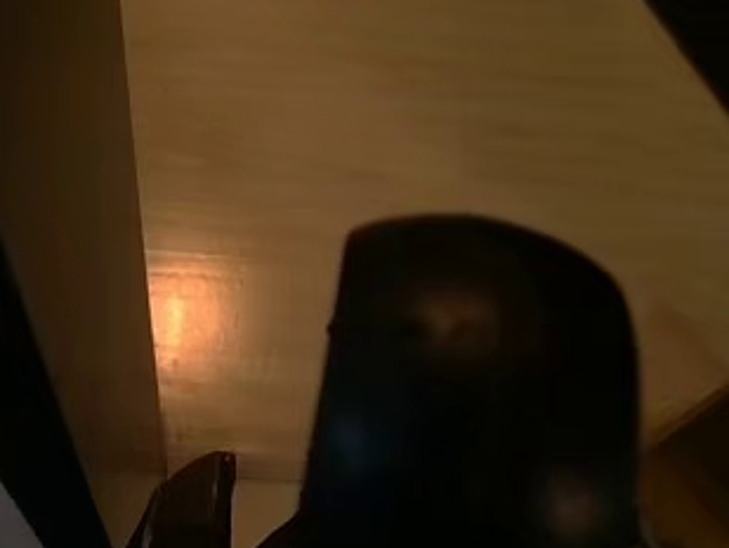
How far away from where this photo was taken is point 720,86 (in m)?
0.944

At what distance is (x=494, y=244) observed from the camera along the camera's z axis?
7.7 cm

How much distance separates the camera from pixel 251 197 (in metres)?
0.826

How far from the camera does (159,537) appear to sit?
3.33 inches

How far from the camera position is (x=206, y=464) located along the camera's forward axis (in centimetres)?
10.9

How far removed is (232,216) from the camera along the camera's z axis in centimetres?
81.7

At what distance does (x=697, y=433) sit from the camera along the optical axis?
2.463ft

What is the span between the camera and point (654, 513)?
28.91 inches

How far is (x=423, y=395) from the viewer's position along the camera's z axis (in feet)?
0.234
